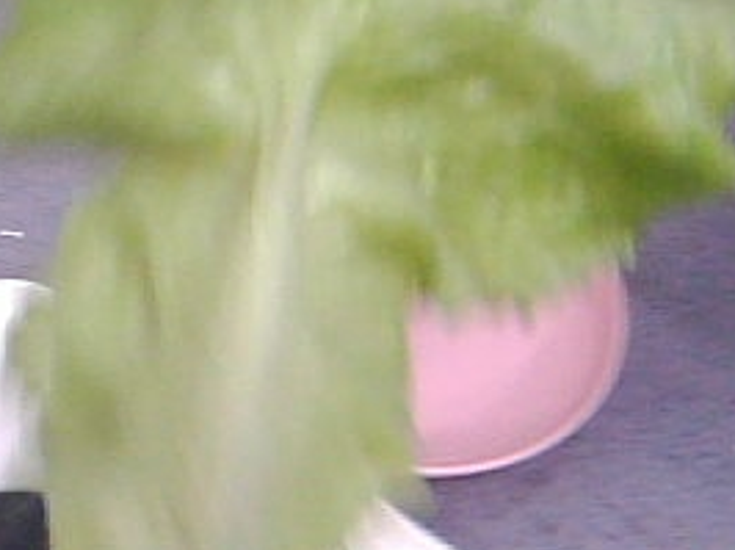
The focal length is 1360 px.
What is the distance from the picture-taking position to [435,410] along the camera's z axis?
56.5 centimetres

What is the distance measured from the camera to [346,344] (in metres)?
0.172

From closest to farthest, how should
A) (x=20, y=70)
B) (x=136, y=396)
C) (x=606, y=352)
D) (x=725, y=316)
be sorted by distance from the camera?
1. (x=136, y=396)
2. (x=20, y=70)
3. (x=606, y=352)
4. (x=725, y=316)

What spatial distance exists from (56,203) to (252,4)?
45.2 centimetres

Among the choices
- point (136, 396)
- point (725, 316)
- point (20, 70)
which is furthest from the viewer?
point (725, 316)

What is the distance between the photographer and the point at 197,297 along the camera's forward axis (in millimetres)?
165

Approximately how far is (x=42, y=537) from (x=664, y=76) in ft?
0.356

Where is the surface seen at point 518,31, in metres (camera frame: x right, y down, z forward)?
(0.020, -0.032, 0.179)

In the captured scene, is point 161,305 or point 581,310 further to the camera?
point 581,310

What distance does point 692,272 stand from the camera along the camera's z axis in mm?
649

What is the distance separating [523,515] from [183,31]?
40.4cm

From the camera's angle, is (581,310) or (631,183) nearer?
(631,183)

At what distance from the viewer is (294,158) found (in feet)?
0.557

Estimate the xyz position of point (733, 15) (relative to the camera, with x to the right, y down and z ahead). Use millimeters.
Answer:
(52, -37, 192)

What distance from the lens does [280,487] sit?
0.534ft

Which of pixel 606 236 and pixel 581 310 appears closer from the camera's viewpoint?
pixel 606 236

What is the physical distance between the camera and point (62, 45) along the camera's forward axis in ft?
0.603

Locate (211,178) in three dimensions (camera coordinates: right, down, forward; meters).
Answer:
(-0.020, -0.012, 0.170)

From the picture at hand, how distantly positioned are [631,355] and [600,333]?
27 millimetres

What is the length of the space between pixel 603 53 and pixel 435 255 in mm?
35

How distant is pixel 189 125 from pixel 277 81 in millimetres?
12

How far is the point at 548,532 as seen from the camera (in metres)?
0.546

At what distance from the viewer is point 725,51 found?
0.621 ft
